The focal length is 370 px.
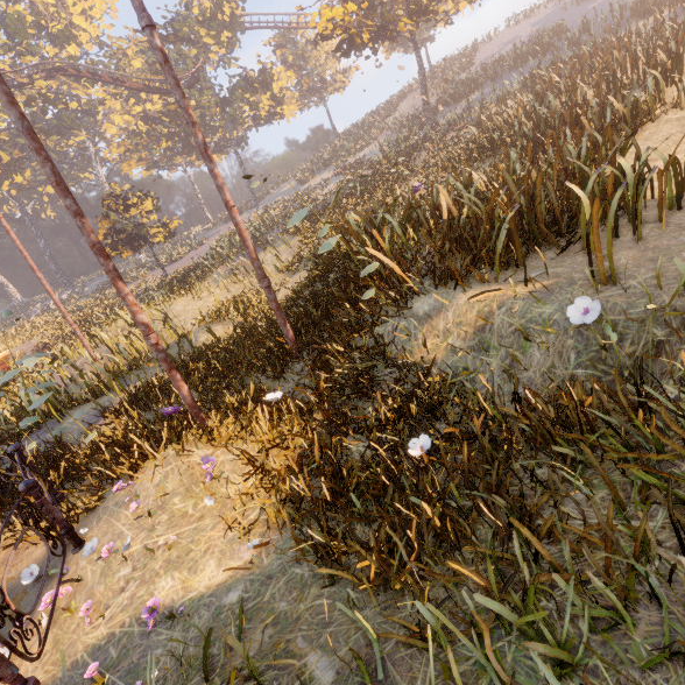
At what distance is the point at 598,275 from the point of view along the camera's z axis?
13.0ft

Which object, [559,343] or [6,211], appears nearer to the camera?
[559,343]

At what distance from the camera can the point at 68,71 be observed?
122 ft

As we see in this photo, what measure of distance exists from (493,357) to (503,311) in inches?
20.9

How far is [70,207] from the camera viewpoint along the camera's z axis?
4858mm

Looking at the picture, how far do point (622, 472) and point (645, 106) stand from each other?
13.2 meters

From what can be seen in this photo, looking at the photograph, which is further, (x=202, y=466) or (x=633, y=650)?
(x=202, y=466)

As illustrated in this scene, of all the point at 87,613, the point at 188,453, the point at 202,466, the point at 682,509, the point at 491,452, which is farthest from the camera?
the point at 188,453

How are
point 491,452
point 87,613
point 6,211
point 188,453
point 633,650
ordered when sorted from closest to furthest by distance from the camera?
1. point 633,650
2. point 491,452
3. point 87,613
4. point 188,453
5. point 6,211

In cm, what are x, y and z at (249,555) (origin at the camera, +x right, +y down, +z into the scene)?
(-93, 215, 381)

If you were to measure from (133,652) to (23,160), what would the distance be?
6319 centimetres

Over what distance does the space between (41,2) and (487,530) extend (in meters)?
58.9

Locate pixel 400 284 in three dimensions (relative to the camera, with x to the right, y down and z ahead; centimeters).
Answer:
(85, -85, 546)

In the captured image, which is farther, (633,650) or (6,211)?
(6,211)

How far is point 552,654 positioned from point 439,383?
3.11 metres

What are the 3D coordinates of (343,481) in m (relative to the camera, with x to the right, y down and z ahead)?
(0.01, 1.55, 4.16)

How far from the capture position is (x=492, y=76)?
2920cm

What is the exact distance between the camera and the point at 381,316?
4.92 m

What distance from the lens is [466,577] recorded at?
7.75ft

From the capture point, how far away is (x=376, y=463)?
12.6 feet

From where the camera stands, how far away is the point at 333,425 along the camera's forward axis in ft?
16.4

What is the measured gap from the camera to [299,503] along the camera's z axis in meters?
3.98

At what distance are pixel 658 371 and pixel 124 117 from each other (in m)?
58.6
